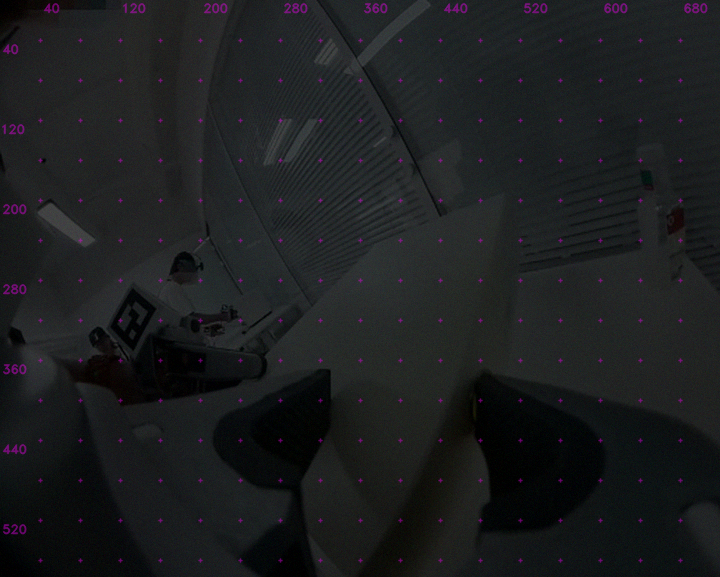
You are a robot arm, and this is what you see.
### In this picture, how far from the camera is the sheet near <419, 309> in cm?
11.4 cm

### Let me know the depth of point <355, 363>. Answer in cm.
11.4 cm

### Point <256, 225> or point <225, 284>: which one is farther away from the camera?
point <225, 284>

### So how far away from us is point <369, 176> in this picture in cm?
59.4 cm

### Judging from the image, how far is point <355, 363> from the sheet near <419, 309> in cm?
4.6 cm

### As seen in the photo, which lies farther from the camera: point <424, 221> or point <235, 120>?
point <235, 120>

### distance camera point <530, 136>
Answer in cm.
26.5 cm

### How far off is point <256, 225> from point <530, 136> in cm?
157.4 cm

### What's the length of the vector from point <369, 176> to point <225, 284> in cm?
404.3 cm

